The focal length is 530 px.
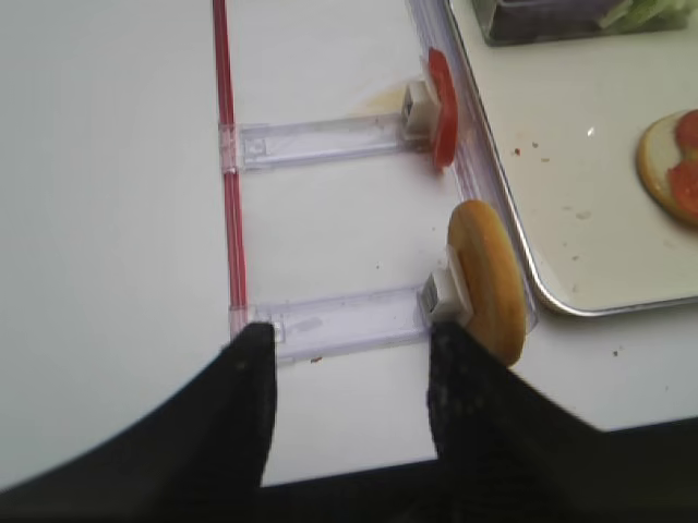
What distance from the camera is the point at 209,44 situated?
0.434 meters

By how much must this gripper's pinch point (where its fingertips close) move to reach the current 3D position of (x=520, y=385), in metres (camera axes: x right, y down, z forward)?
(0.027, -0.004, -0.033)

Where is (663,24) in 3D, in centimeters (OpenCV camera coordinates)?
(25.9, -17.5, 44.4)

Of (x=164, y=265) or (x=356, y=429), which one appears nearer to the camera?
(x=356, y=429)

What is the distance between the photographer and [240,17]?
17.61 inches

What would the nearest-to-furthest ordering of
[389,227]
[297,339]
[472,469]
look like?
[472,469] < [297,339] < [389,227]

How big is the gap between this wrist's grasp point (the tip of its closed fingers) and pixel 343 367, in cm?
21.1

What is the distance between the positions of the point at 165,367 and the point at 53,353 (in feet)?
0.223

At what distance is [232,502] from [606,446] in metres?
0.054

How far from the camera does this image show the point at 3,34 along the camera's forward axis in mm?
432

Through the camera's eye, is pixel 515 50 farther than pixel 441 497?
Yes

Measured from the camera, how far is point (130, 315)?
336 mm

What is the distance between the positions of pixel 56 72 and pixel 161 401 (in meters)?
0.273

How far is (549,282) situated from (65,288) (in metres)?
0.311

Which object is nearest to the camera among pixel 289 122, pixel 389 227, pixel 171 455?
pixel 171 455

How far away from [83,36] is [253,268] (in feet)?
0.822

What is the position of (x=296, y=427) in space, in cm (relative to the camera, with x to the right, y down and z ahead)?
(-3.1, 11.1, 31.0)

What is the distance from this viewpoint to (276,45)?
436 millimetres

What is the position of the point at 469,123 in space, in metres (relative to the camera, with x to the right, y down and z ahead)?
(0.090, -0.085, 0.405)

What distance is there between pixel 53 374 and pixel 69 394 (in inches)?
0.66

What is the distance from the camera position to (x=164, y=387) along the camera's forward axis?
317 mm

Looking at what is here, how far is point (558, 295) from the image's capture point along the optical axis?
0.348 meters

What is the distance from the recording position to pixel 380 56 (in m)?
0.433

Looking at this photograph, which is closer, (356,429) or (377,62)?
(356,429)

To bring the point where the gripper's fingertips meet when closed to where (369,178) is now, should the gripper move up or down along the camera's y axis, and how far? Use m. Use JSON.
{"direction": "up", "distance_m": 0.070}

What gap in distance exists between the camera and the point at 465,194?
37.9cm

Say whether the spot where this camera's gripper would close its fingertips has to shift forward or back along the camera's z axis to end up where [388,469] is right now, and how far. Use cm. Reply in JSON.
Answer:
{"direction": "forward", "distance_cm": 18.1}
